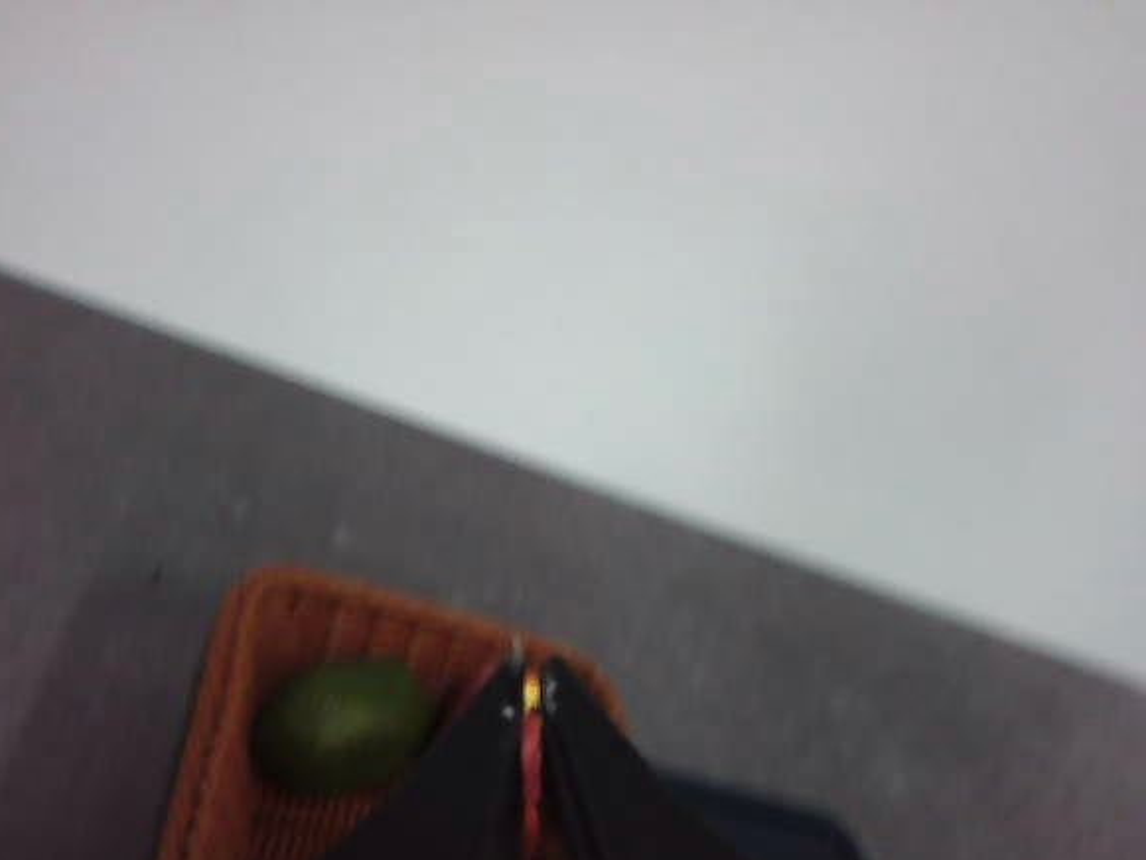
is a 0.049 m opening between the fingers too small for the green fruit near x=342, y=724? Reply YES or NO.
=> YES.
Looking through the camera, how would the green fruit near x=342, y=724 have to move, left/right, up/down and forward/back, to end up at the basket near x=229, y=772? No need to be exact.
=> 0.03 m left / 0.01 m down / 0.03 m back.
